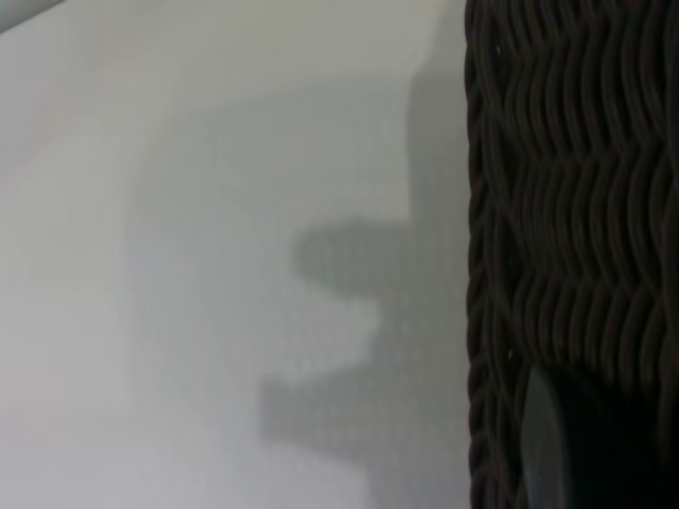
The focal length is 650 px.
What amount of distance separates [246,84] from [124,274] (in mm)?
106

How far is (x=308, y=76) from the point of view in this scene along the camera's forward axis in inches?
11.94

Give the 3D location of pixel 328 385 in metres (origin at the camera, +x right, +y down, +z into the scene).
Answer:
(-0.008, 0.055, 0.287)

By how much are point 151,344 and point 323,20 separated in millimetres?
170

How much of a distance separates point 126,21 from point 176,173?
0.08 m

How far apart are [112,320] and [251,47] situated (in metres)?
0.14

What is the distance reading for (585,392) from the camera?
112 mm

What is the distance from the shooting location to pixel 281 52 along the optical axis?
0.31 meters

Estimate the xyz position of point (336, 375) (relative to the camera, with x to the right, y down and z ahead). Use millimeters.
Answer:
(-4, 50, 287)

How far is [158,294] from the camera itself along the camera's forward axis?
0.30 metres

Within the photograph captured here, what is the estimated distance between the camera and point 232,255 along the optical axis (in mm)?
299

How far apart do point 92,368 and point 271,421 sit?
0.09m

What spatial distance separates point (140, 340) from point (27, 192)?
0.301ft

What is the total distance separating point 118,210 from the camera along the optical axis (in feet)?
1.01

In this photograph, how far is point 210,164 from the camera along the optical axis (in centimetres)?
30.5

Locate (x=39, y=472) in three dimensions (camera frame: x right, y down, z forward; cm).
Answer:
(-14.0, 9.6, 29.9)

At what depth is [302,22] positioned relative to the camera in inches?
12.06

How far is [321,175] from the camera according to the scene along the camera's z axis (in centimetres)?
29.8
